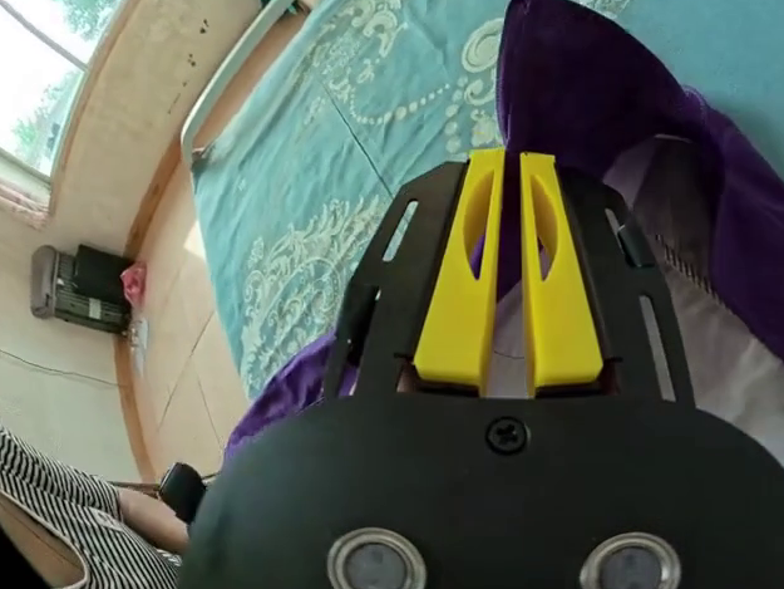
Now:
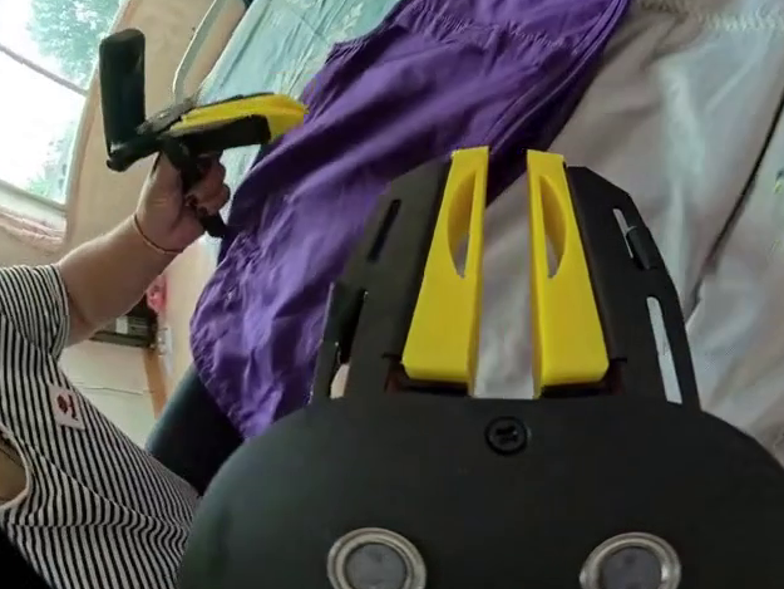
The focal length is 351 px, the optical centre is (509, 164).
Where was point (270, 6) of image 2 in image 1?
[305, 81]
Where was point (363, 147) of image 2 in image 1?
hidden
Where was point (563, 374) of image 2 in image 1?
on the gripper
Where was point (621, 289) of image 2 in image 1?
on the gripper
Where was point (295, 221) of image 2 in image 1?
hidden
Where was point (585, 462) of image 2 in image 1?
on the gripper
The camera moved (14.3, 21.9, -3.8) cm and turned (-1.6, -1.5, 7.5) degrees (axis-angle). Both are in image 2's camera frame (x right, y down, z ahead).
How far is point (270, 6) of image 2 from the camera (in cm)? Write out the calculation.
Same point in image 1: (305, 81)
Lens distortion: too large to triangulate
Depth ≈ 61.3 cm
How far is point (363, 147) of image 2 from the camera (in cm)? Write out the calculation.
Same point in image 1: hidden, so can't triangulate
Depth ≈ 30.4 cm
